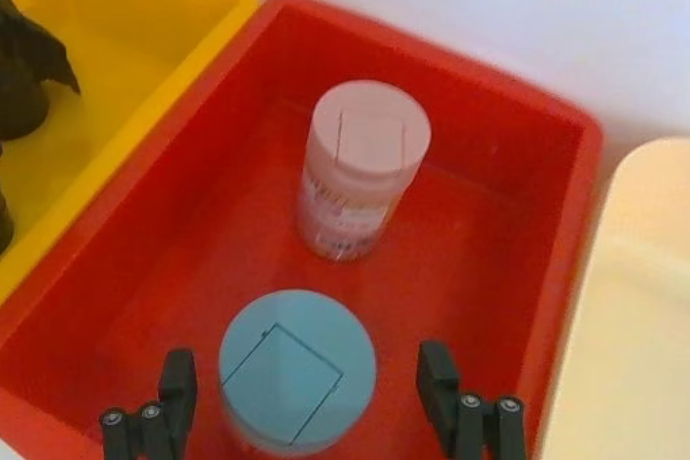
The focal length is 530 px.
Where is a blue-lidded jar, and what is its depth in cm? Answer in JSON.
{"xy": [296, 372], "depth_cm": 16.5}
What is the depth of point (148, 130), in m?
0.23
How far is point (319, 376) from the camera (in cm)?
16.5
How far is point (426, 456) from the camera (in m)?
0.24
